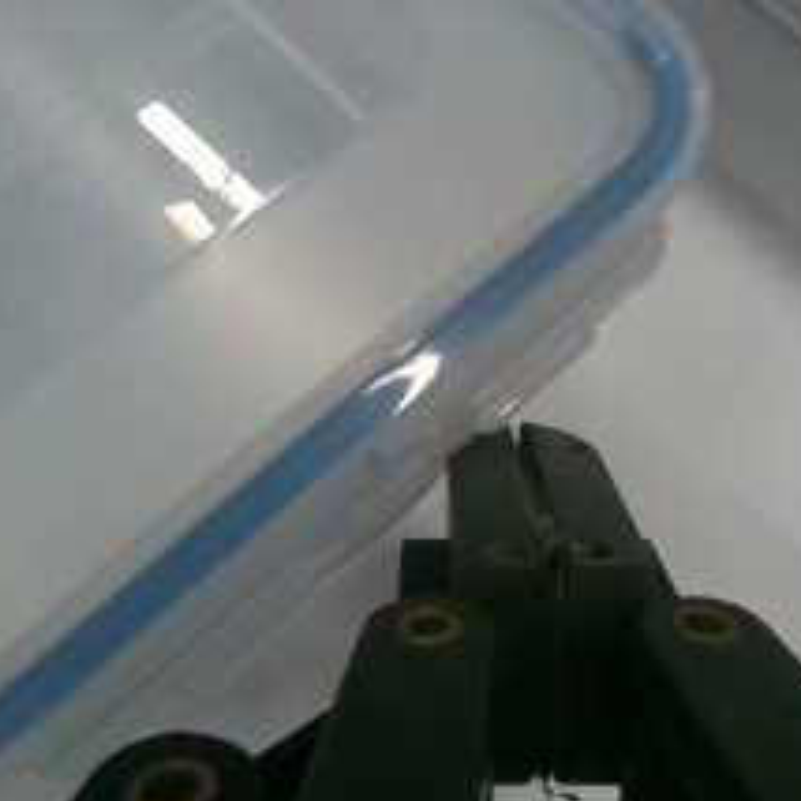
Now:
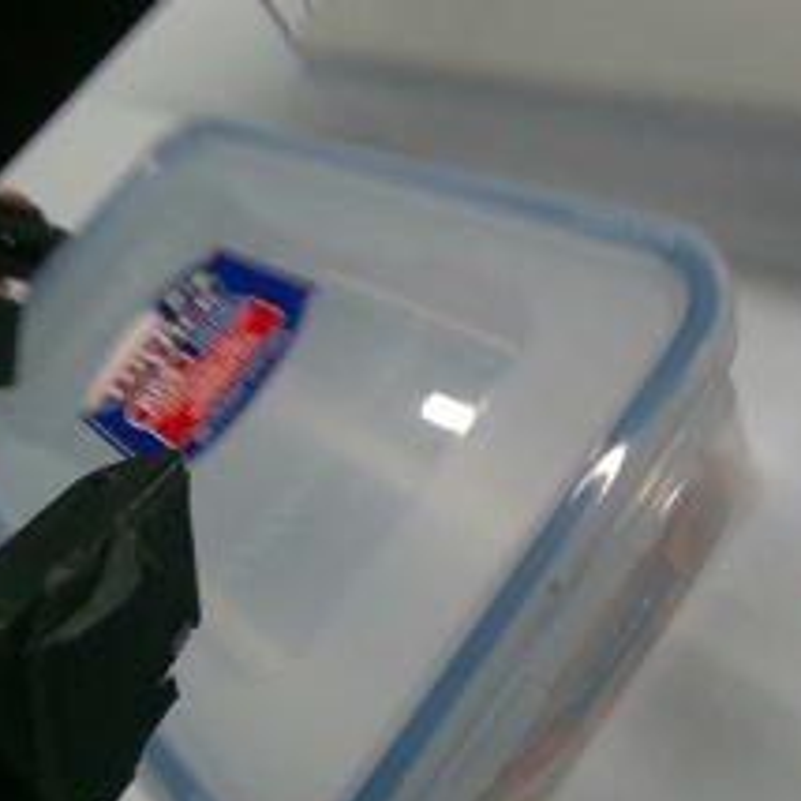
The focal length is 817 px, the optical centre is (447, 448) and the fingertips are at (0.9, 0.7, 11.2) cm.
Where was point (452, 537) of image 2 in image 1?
[224, 347]
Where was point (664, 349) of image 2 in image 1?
[600, 176]
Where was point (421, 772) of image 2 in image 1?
[110, 673]
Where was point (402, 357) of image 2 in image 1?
[180, 44]
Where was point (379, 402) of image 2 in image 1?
[136, 97]
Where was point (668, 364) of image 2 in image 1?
[602, 199]
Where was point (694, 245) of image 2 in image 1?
[674, 46]
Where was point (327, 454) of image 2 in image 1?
[35, 141]
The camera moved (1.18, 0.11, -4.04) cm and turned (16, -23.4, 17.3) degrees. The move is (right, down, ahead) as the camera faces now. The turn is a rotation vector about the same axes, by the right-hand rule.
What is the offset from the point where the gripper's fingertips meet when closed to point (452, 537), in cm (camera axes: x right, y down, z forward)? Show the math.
Same point in image 1: (224, 347)
Lens distortion: small
Corrected for the turn = (224, 347) rotated by (-16, 23.4, -17.3) degrees = (576, 596)
Disparity in x = 576 - 452 = 124 px
Pixels from centre = 576 - 447 = 129 px
Depth = (focal length × move right - pixels from centre × move ahead) / disparity = (817 × 1.18 - 129 × (-4.04)) / 124 = (964.06 - (-521.16)) / 124 = 1485.22 / 124 = 12.0 cm
Right of the camera = (x - centre x) × depth / focal length = (452 - 447) × 12.0 / 817 = 0.1 cm
Down from the camera = (y - centre y) × depth / focal length = (537 - 448) × 12.0 / 817 = 1.3 cm
Offset = (right, down, depth) - fingertips = (0.1, 1.3, 12.0) - (0.9, 0.7, 11.2) = (-0.8, 0.6, 0.8) cm
Between the fingers? yes
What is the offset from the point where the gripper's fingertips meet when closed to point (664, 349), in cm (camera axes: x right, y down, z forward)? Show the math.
Same point in image 1: (600, 176)
Lens distortion: small
Corrected for the turn = (600, 176) rotated by (-16, 23.4, -17.3) degrees = (902, 302)
Disparity in x = 902 - 664 = 238 px
Pixels from centre = 902 - 447 = 455 px
Depth = (focal length × move right - pixels from centre × move ahead) / disparity = (817 × 1.18 - 455 × (-4.04)) / 238 = (964.06 - (-1838.2)) / 238 = 2802.26 / 238 = 11.8 cm
Right of the camera = (x - centre x) × depth / focal length = (664 - 447) × 11.8 / 817 = 3.1 cm
Down from the camera = (y - centre y) × depth / focal length = (349 - 448) × 11.8 / 817 = -1.4 cm
Offset = (right, down, depth) - fingertips = (3.1, -1.4, 11.8) - (0.9, 0.7, 11.2) = (2.2, -2.1, 0.6) cm
Between the fingers? no
